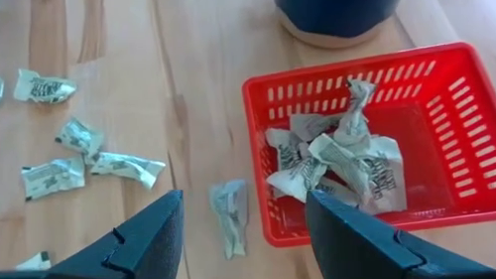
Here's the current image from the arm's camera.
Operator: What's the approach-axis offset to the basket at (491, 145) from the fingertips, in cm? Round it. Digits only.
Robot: 9
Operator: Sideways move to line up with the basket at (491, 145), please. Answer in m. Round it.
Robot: 0.16 to the right
